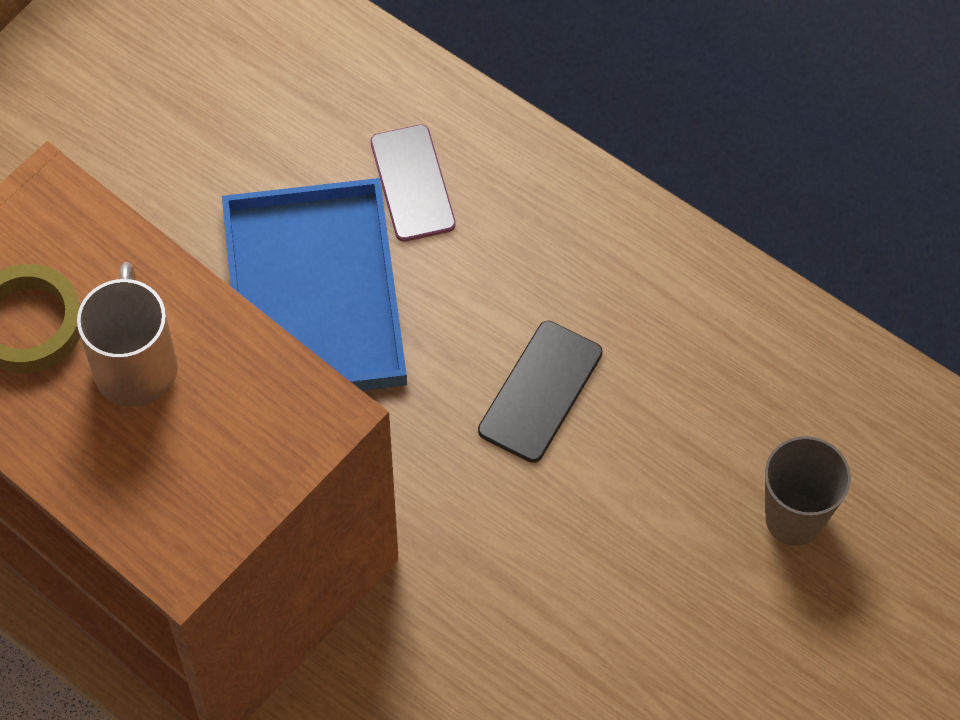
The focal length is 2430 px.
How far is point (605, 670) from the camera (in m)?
2.512
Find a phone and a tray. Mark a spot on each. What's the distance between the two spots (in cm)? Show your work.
Phone: at (412, 183), depth: about 276.0 cm
Tray: at (322, 273), depth: about 271.4 cm
Difference in the image plane: about 14.4 cm
Depth difference = 276.0 - 271.4 = 4.6 cm
Total distance = sqrt(difference in the image plane^2 + depth difference^2) = sqrt(14.4^2 + 4.6^2) = 15.1 cm
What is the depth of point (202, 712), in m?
2.376
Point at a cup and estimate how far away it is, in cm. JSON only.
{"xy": [803, 488], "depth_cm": 258.6}
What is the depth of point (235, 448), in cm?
221.9
